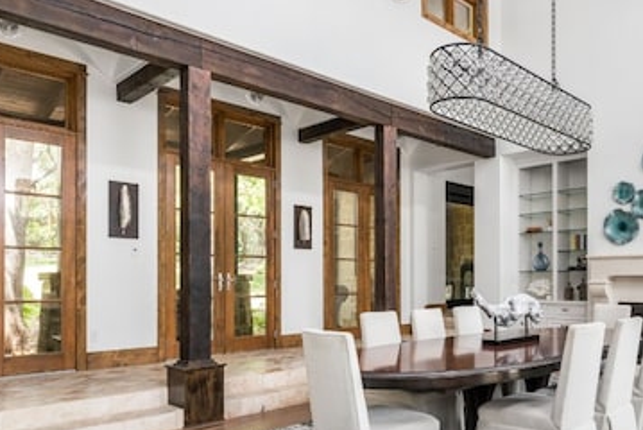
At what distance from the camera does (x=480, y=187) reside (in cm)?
767

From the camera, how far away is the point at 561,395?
2.64m

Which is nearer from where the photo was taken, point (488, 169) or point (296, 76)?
point (296, 76)

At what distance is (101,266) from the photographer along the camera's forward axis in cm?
603

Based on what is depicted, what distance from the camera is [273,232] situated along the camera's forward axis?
734 cm

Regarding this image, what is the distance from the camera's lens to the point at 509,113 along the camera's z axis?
13.0 feet

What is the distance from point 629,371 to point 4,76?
5605 mm

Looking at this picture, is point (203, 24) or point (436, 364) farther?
point (203, 24)

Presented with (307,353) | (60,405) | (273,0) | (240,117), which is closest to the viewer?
(307,353)

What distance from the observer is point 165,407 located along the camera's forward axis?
4.67 metres

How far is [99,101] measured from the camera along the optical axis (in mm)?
6201

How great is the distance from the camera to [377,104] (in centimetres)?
609

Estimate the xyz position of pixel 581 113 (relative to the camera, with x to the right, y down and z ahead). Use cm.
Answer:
(193, -75, 423)

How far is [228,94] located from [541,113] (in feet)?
13.1

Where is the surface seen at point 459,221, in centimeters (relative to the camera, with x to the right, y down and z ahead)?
(228, 11, 954)

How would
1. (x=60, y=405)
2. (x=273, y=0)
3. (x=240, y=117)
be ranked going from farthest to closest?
1. (x=240, y=117)
2. (x=273, y=0)
3. (x=60, y=405)

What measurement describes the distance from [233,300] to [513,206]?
3.66 meters

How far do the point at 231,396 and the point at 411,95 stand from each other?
11.5 ft

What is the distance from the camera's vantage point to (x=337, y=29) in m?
5.71

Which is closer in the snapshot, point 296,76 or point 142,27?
point 142,27

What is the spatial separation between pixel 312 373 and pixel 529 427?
111cm

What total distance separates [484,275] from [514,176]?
1.35 metres

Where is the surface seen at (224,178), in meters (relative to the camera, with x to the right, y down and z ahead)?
(-1.05, -0.39, 7.03)
